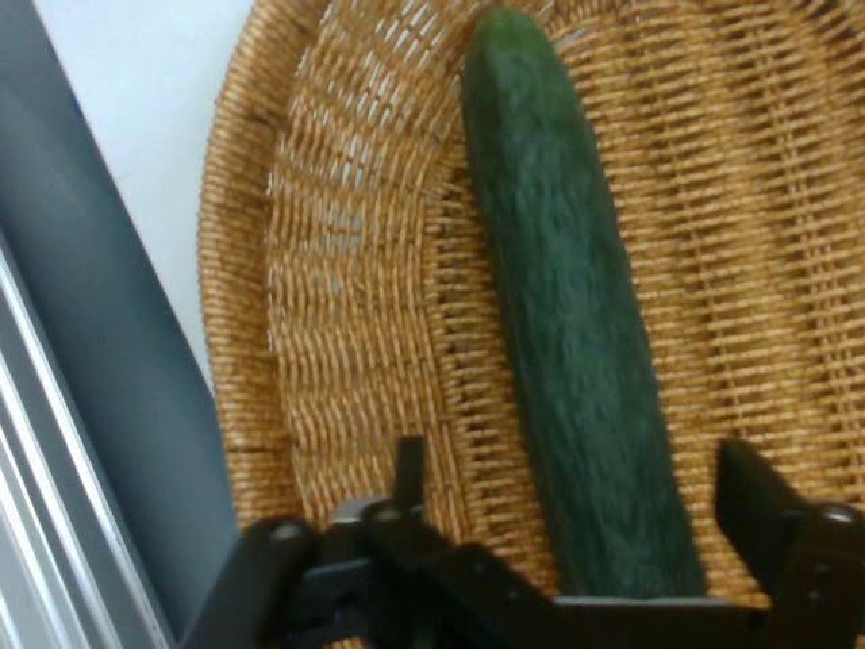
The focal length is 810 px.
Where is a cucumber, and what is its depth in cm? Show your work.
Location: (568, 338)
Edges: (505, 325), (632, 294)
Size in the image = sqrt((632 - 505)^2 + (325 - 294)^2) = 131 px
True size ≈ 3.7 cm
Depth = focal length * true size / size in the image = 810 * 3.7 / 131 = 22.9 cm
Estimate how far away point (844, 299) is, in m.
0.245
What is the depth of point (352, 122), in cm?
27.0
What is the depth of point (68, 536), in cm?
45.0
